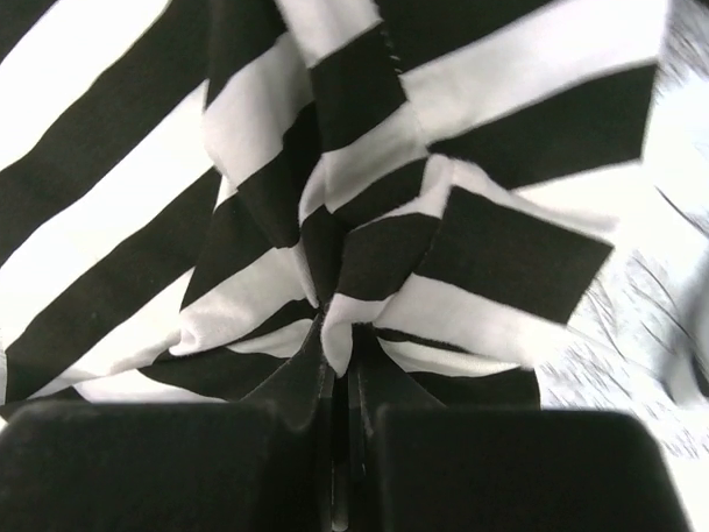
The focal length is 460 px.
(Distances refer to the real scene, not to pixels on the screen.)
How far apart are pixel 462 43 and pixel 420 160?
0.089 ft

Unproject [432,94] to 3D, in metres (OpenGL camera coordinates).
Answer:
(0.018, 0.040, -0.108)

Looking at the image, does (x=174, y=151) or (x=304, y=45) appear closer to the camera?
(x=304, y=45)

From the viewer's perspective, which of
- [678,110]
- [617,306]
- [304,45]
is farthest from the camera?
[617,306]

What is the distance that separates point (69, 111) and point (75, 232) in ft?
0.123

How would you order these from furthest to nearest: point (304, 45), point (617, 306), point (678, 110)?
point (617, 306)
point (678, 110)
point (304, 45)

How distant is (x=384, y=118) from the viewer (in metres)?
0.108

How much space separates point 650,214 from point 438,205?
6.7 cm

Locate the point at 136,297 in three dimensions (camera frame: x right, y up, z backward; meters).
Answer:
(-0.071, -0.010, -0.148)

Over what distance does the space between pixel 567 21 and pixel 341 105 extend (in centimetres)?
5.1

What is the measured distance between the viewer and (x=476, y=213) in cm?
11.3

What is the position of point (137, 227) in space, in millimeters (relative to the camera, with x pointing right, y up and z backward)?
(-68, 12, -142)

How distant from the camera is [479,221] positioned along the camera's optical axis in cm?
11.3

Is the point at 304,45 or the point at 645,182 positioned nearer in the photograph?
the point at 304,45

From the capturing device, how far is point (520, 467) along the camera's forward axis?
3.1 cm

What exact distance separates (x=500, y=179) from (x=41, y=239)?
0.470 feet

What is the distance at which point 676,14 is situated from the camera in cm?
11.4

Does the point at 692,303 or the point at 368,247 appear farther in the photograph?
the point at 692,303

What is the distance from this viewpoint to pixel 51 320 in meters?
0.155

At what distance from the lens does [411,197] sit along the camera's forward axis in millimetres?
115

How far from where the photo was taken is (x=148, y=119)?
130 millimetres

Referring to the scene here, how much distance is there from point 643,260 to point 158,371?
0.512 ft

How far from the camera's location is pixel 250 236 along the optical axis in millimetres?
132
